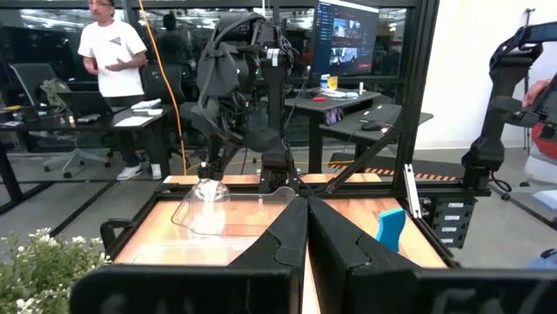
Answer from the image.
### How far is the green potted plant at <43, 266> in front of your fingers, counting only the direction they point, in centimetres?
16.3

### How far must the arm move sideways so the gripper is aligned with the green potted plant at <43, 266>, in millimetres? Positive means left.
284

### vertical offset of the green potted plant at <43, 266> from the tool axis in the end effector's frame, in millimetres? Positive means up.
-169

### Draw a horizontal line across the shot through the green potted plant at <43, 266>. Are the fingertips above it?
yes

